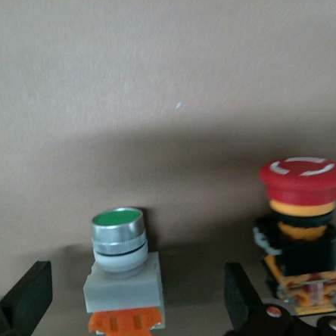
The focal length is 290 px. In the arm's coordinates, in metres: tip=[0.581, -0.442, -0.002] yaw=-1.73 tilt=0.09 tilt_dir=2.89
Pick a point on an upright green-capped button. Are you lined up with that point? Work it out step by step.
Upright green-capped button: at (117, 264)
Spot straight below the gripper: (139, 268)
Offset right in the image ≈ -0.008 m
Offset up in the image ≈ 0.013 m
Image right, in the arm's axes = (cos(yaw), sin(yaw)) = (cos(-1.73), sin(-1.73)) = (-0.159, -0.987)
Image up, in the arm's axes = (-sin(yaw), cos(yaw)) = (0.987, -0.159)
Move = offset right * image right + offset up * image up = -0.008 * (-0.159, -0.987) + 0.013 * (0.987, -0.159) = (0.014, 0.006) m
Goal = tip + move = (0.581, -0.442) + (0.014, 0.006) = (0.595, -0.436) m
Distance to move = sqrt(0.014^2 + 0.006^2) = 0.015 m
Lined up (within 0.02 m)? 0.015 < 0.02, so yes
